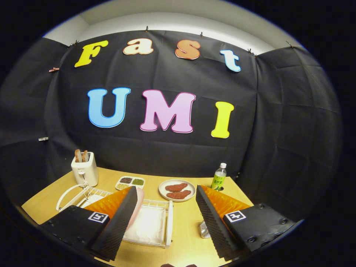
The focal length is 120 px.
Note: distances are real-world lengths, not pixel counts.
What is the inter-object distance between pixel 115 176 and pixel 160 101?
62.1 centimetres

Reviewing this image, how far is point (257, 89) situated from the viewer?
877 millimetres

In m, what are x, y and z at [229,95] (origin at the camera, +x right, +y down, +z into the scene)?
(0.406, -0.341, 0.836)

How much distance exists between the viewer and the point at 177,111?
77.8cm

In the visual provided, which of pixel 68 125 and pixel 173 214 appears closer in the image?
pixel 173 214

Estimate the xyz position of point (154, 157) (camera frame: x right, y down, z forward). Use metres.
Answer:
(-0.155, 0.185, 0.792)

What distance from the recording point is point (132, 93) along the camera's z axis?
71.1cm

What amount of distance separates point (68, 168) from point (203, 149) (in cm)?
114.6

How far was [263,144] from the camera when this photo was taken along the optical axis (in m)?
0.827

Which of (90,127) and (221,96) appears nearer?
(90,127)

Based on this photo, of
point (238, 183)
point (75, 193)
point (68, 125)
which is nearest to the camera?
point (75, 193)

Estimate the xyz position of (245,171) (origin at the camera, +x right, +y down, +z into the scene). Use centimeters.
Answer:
(63.3, 39.2, 95.1)

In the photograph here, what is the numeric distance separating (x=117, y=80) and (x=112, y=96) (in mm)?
141

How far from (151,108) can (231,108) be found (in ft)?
1.951

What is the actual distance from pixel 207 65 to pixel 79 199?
4.149 ft

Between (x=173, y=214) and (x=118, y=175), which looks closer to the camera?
(x=173, y=214)

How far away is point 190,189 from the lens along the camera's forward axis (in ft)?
1.964

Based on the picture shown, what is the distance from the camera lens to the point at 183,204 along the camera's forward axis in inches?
18.92

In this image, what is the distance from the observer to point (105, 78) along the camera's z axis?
0.656m

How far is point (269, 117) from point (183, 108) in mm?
727

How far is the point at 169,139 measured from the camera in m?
0.793

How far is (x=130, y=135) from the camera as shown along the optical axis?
0.747 m

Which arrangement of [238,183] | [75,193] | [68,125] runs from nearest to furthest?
1. [75,193]
2. [68,125]
3. [238,183]
